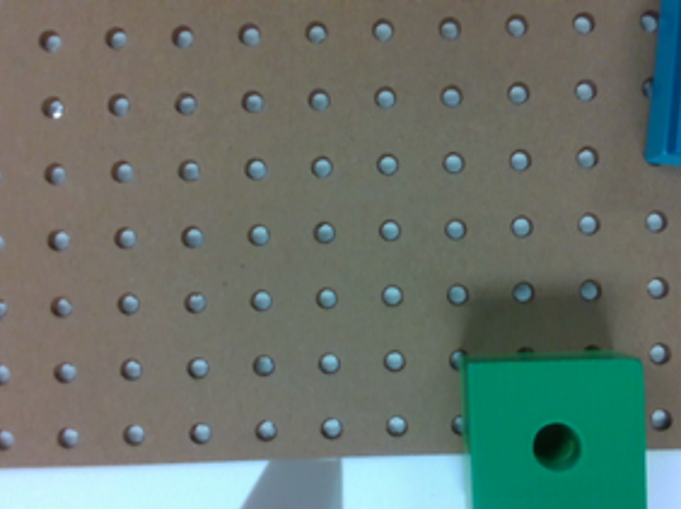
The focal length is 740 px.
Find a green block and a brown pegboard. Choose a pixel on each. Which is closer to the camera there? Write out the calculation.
Green block: pixel (554, 423), depth: about 25.0 cm
Brown pegboard: pixel (220, 68), depth: about 27.6 cm
Depths: 25.0 < 27.6
Answer: green block
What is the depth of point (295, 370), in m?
0.277
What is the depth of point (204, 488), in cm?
28.0
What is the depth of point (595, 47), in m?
0.276
